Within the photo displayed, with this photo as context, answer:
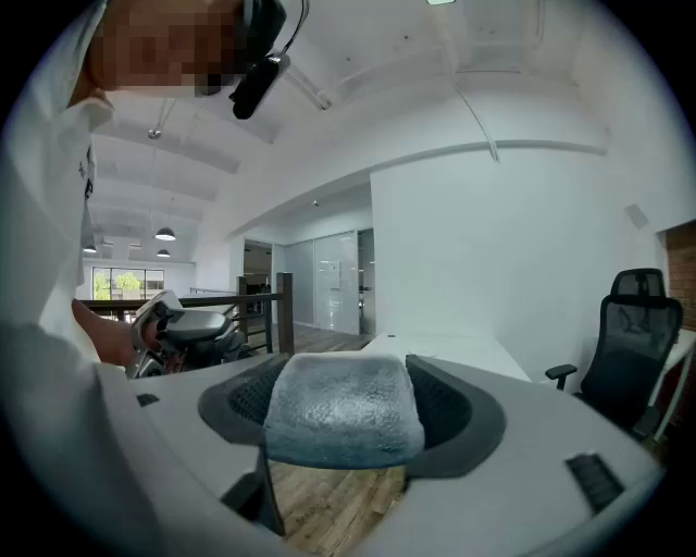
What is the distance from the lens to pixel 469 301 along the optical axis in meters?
0.988

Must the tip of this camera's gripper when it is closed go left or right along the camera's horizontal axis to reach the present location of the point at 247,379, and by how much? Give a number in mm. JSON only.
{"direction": "left", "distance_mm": 37}

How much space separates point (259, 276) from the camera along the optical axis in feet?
16.843

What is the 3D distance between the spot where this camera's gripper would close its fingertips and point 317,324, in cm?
511.7

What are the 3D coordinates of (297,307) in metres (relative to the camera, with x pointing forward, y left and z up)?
(5.395, 1.692, -1.060)

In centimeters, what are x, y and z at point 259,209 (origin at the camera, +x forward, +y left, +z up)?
(246.9, 148.3, 113.2)

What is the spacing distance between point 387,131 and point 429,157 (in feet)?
1.729

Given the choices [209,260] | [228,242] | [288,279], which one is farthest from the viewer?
[209,260]

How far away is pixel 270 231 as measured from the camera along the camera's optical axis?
5058 mm

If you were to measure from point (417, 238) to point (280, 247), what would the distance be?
208.82 inches

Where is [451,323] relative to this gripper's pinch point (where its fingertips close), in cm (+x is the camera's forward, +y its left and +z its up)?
(93.7, -76.4, -29.0)

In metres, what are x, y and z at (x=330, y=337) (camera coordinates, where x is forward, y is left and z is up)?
(3.953, 0.428, -1.547)

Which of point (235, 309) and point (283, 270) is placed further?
point (283, 270)

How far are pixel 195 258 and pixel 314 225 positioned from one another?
5.957 m

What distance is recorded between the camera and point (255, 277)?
16.459 feet

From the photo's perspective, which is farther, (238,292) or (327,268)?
(327,268)

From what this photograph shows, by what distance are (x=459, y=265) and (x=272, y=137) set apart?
369.1cm

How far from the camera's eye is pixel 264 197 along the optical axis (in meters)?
2.388

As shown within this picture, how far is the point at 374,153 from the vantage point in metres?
1.346

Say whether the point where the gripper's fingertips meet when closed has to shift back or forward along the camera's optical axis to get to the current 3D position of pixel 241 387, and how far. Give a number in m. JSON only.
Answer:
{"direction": "back", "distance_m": 0.054}

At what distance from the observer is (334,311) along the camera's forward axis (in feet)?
15.043

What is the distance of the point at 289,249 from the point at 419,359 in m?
5.965

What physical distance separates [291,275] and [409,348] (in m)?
1.798

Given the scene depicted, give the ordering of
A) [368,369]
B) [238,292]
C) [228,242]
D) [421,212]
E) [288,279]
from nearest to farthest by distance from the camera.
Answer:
[368,369] < [421,212] < [288,279] < [238,292] < [228,242]

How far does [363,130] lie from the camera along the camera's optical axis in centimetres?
141.4

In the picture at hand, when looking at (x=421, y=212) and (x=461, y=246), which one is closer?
(x=461, y=246)

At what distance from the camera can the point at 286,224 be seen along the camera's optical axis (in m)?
5.467
